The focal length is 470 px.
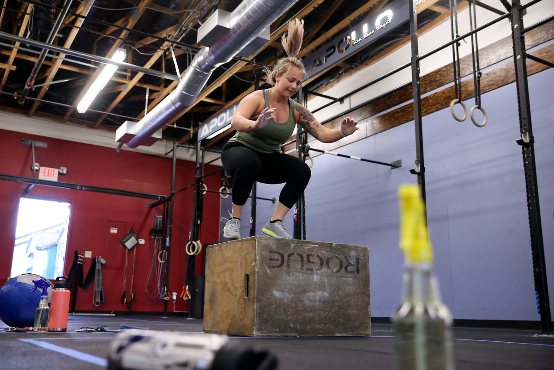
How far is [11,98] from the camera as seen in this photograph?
7969 mm

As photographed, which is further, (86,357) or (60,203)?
(60,203)

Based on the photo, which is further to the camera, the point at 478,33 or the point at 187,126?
the point at 187,126

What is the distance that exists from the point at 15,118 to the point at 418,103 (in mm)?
7155

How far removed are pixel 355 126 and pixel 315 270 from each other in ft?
2.77

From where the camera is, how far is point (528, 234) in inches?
168

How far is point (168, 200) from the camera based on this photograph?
8609 millimetres

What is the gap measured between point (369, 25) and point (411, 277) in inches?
208

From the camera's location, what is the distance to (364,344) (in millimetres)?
1863

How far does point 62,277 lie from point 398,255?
411cm

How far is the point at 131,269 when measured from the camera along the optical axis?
8.64m

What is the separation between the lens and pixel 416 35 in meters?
3.93

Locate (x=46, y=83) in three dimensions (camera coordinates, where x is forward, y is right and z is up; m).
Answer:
(6.77, -3.29, 1.44)

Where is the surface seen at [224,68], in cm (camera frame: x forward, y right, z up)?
(675, -75, 166)

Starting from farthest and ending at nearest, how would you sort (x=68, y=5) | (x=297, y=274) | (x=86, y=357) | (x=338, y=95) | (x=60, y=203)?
(x=60, y=203) → (x=338, y=95) → (x=68, y=5) → (x=297, y=274) → (x=86, y=357)

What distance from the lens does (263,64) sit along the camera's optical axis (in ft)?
21.6

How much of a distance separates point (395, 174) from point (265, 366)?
5413mm

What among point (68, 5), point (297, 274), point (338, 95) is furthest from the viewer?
point (338, 95)

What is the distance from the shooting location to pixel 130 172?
29.5ft

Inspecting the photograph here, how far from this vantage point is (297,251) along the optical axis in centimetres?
237

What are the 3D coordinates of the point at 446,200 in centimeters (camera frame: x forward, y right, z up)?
(509, 182, -17)

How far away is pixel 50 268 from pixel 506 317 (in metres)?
7.19

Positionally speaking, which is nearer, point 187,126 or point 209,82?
point 209,82
